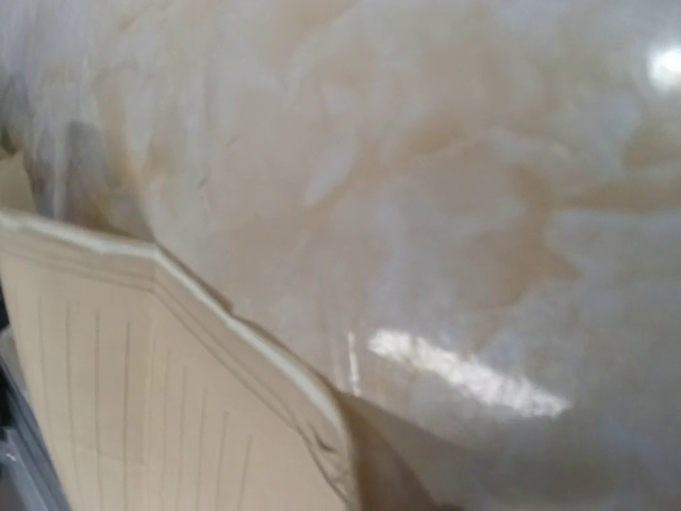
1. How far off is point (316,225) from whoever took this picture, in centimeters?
11.6 cm from the camera.
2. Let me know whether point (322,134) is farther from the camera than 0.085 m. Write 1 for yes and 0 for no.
1
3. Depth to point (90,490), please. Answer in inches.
The depth is 8.4 in.
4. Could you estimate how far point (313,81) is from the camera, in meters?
About 0.113 m from the camera.
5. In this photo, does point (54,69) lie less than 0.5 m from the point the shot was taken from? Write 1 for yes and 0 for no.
1
